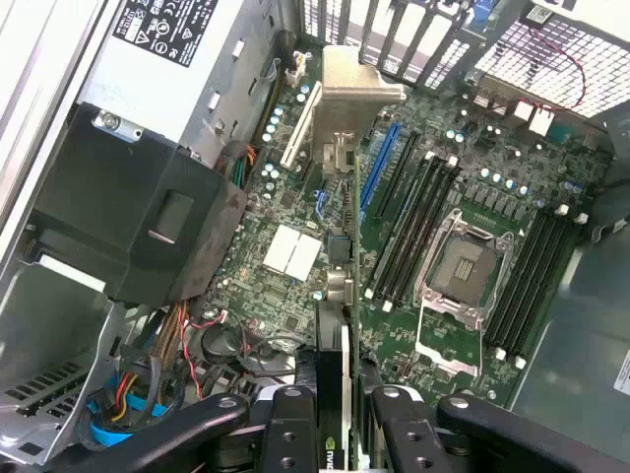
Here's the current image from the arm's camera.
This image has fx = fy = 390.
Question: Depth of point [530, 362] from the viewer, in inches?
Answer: around 14.4 in

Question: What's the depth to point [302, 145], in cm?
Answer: around 37.5 cm

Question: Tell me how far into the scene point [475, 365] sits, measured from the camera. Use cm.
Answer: around 37.6 cm

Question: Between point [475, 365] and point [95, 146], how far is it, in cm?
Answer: around 37.1 cm

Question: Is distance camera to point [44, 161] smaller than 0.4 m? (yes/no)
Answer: yes

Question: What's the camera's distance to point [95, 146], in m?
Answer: around 0.242 m

